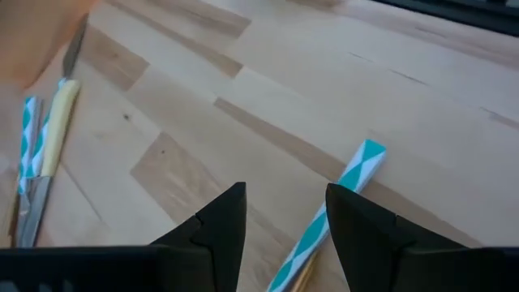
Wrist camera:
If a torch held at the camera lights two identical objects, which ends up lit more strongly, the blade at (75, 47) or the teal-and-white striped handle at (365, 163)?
The teal-and-white striped handle.
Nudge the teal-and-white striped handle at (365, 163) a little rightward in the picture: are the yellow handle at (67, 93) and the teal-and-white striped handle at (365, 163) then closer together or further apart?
Further apart.
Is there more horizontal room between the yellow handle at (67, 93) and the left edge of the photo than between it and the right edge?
No.
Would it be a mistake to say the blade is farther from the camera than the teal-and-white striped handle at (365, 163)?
No.
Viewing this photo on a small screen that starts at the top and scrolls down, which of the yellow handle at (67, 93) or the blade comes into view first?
The blade.
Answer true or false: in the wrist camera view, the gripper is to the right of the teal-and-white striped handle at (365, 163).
False.
